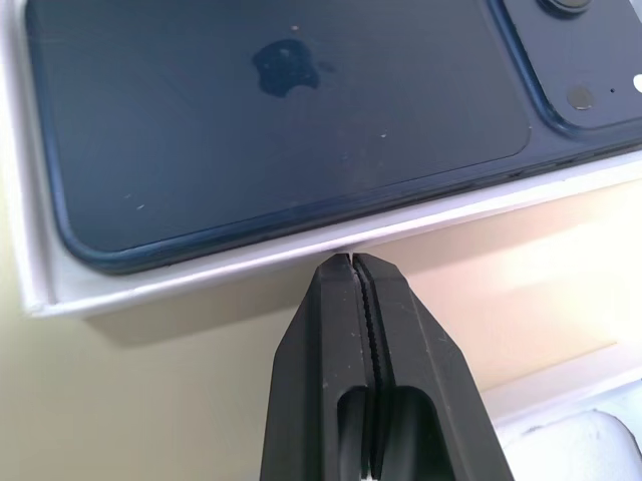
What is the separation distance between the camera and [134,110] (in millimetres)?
89

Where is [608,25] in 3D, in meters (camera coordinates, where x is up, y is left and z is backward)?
(0.063, -0.085, -0.114)

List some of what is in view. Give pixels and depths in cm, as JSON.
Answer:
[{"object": "box", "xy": [200, 277], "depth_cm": 8.7}, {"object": "phone", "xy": [292, 110], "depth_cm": 9.3}]

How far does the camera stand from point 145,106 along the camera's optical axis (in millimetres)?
89

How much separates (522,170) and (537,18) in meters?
0.047

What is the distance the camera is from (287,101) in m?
0.093

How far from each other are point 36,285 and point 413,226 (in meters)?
0.084

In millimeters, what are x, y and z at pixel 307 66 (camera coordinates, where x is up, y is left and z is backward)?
(42, 2, -96)

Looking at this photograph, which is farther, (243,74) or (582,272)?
(582,272)

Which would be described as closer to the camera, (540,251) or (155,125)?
(155,125)

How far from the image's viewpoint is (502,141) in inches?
3.89

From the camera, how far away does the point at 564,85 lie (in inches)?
4.11

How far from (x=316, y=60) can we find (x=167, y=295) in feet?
0.221

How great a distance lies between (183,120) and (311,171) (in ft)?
0.102

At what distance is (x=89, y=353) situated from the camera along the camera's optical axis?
0.324ft

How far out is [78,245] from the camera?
0.267 feet

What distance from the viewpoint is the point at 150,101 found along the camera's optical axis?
8.9 centimetres

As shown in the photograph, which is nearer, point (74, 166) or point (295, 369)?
point (295, 369)
